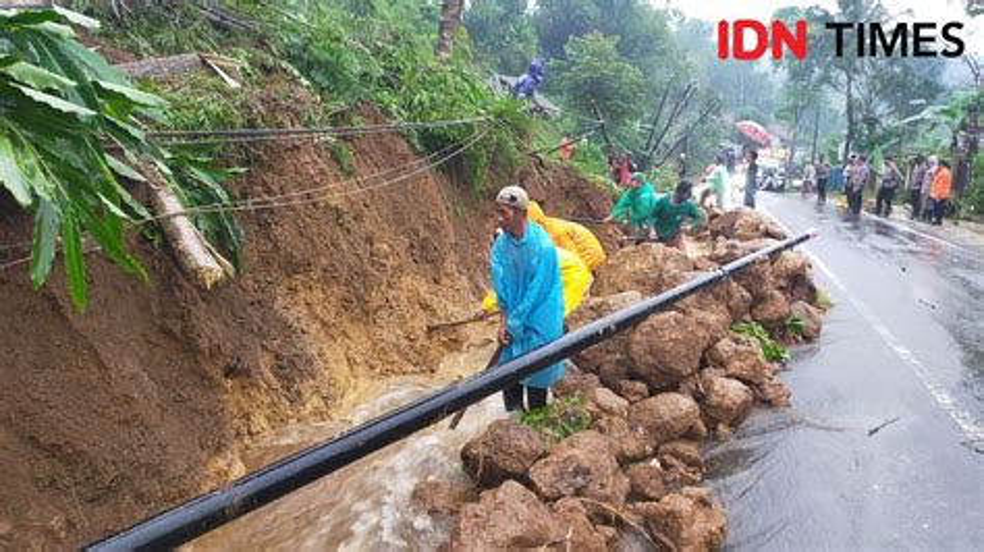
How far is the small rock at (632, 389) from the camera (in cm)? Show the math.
Edge pixels: (615, 390), (649, 390)
Actual size ≈ 24.8 cm
Size in pixels = 649 − 615 = 34 px
Focal length ≈ 760 px
Depth = focal length × actual size ÷ size in pixels = 760 × 24.8 ÷ 34 = 554.4 cm
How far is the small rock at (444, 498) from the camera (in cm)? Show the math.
Edge pixels: (411, 497), (476, 497)
Actual size ≈ 35.9 cm
Size in pixels = 476 − 411 = 65 px
Depth = focal length × actual size ÷ size in pixels = 760 × 35.9 ÷ 65 = 419.8 cm
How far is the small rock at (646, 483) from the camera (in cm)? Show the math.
Edge pixels: (627, 477), (665, 477)
Actual size ≈ 21.7 cm
Size in pixels = 665 − 627 = 38 px
Depth = focal length × actual size ÷ size in pixels = 760 × 21.7 ÷ 38 = 434.0 cm
